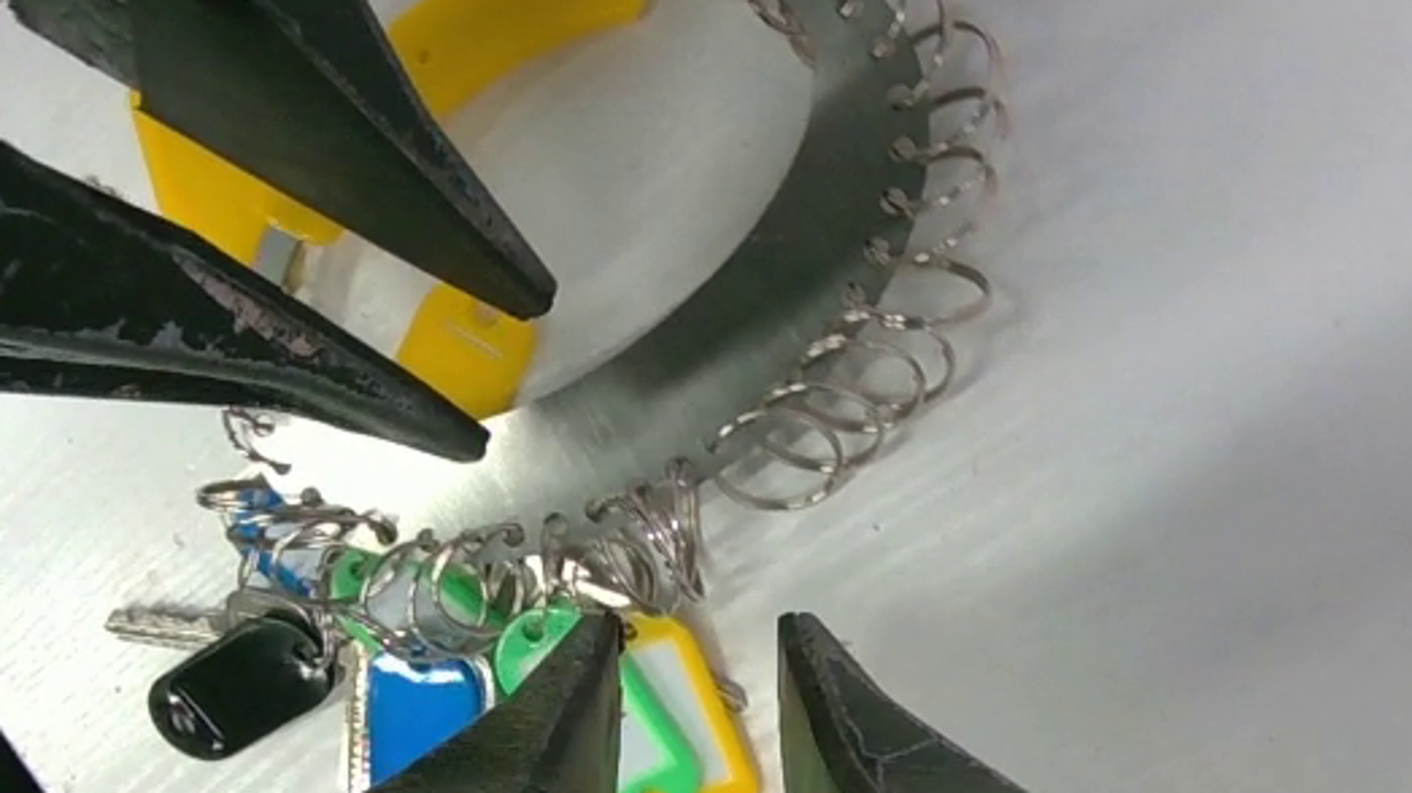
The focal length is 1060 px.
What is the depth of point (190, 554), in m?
0.21
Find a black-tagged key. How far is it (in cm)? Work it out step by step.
Location: (265, 672)
Edge pixels: (214, 644), (269, 731)
Size in the image = √((269 − 214)² + (731 − 644)²) = 103 px
Actual size ≈ 2.1 cm
Distance = focal length × actual size ÷ size in the image = 1060 × 2.1 ÷ 103 = 21.6 cm
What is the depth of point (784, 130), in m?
0.17
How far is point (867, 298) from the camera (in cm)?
17.2
